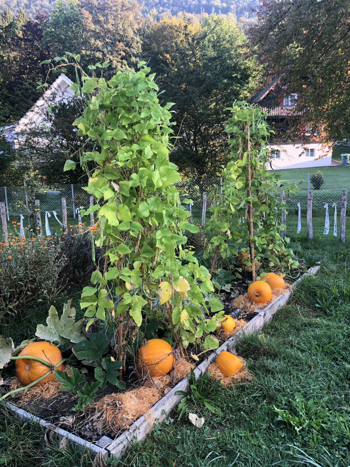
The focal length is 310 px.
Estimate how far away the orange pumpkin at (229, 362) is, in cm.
235.0
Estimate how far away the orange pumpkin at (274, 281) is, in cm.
365.0
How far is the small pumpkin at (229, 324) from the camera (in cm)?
275.4
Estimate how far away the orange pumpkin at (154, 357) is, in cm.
219.3
